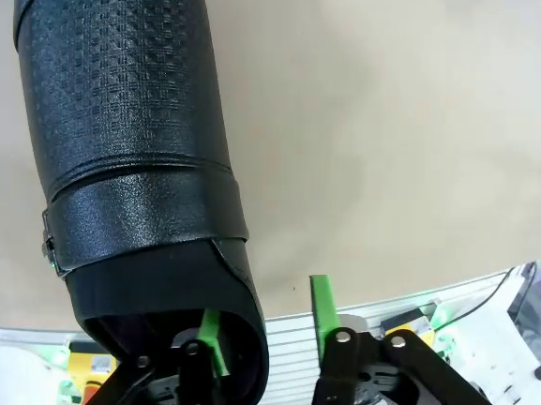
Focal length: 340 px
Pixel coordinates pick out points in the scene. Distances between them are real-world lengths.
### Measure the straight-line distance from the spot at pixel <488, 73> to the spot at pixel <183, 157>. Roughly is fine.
I get 20cm.

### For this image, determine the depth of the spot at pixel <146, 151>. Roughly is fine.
About 9cm.

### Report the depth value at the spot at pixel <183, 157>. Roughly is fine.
Somewhere near 10cm.

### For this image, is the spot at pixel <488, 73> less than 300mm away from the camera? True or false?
true

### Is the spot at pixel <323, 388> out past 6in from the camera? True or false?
false

